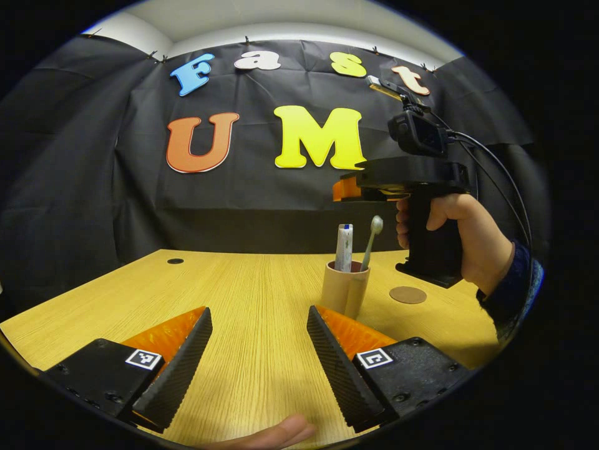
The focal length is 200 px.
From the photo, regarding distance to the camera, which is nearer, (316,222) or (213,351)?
(213,351)

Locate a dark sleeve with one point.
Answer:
(511, 290)

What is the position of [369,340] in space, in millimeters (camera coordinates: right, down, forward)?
(44, 73, 92)

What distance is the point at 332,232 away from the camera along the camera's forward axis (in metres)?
0.710

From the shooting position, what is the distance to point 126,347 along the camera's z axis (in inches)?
1.93

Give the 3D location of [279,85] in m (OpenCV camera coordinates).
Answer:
(-0.044, -0.649, 0.632)

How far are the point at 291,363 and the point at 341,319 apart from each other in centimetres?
13.4

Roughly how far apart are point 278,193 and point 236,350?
560 millimetres

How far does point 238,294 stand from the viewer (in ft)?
1.179

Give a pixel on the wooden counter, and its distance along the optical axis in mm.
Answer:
(252,294), 366 mm

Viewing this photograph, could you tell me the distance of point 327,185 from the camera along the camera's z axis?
2.245 ft

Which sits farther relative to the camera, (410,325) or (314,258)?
(314,258)

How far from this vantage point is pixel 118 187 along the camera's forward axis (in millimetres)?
518

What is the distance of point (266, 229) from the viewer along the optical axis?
0.674 meters

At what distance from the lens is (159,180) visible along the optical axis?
23.24 inches

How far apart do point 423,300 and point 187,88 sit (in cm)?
116.1

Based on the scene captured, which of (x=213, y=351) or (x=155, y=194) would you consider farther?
(x=155, y=194)

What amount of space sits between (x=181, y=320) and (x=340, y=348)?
0.334 ft

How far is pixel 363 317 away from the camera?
0.297 m
